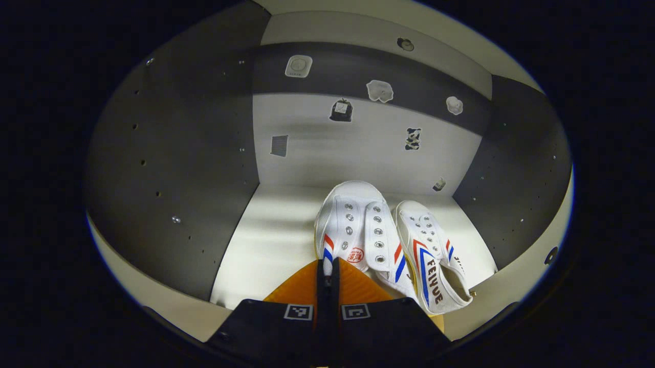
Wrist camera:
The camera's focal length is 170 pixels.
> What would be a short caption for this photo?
Gripper near a pair of white sneakers
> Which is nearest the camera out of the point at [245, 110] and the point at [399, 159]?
the point at [245, 110]
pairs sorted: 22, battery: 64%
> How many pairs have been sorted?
22 pairs
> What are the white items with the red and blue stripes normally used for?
Wearing on the feet
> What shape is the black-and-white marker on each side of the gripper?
Roughly square
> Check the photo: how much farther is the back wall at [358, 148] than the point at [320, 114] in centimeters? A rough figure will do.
approximately 4 cm
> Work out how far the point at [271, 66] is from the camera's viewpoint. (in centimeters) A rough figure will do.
approximately 19 cm
